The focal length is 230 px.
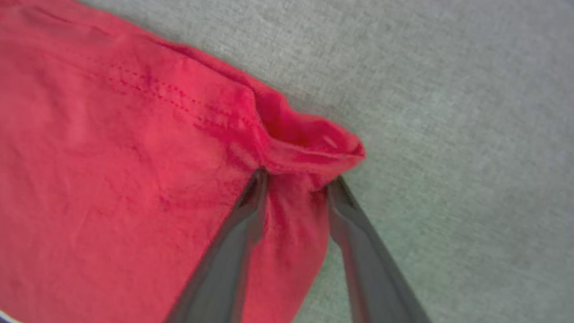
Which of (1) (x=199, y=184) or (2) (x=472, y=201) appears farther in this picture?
(1) (x=199, y=184)

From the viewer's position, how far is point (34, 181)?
111 millimetres

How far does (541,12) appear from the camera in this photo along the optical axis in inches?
2.86

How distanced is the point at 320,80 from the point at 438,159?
51 mm

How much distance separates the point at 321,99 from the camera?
83 mm

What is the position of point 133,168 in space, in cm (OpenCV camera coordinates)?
(-7.2, 0.3, 10.8)

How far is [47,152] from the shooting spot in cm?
10.8

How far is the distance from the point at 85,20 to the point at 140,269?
4.63 inches

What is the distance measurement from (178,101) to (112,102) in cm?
3.2

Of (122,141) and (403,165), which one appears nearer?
(403,165)

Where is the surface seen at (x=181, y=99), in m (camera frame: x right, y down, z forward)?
(-0.045, -0.026, 0.099)

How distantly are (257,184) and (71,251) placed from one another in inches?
4.24

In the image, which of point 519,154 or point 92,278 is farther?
point 92,278

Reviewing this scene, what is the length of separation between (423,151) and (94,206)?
149mm

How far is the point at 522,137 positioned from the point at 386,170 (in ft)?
0.172

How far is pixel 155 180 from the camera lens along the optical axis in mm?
108

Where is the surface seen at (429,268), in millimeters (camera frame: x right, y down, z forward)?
(58, 44, 92)

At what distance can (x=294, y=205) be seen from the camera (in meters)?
0.103

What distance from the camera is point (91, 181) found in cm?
11.1

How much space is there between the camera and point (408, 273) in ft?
0.301

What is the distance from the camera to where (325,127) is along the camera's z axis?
8.7 cm
